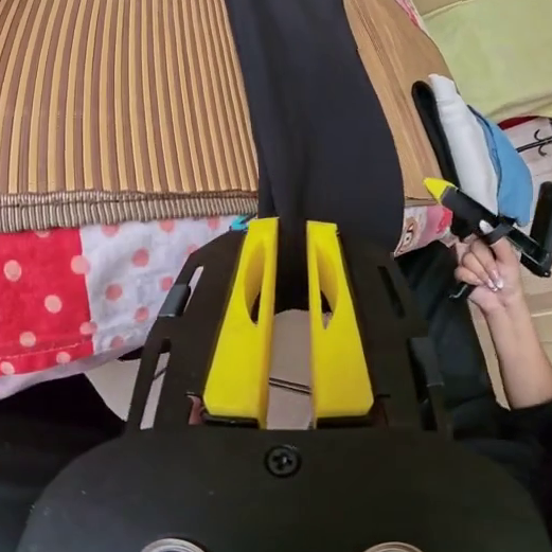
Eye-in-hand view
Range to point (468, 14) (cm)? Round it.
Around 122 centimetres
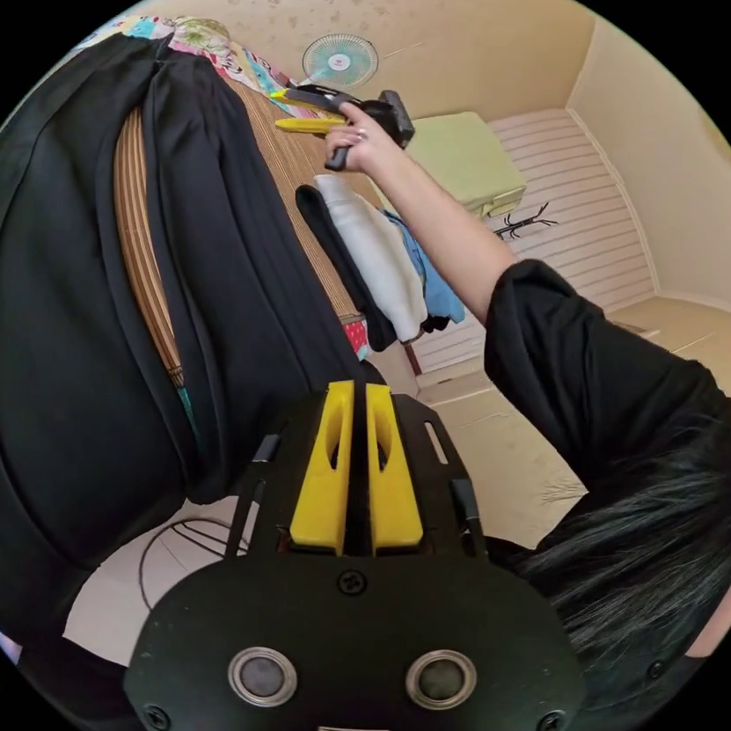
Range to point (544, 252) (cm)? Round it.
Around 171 centimetres
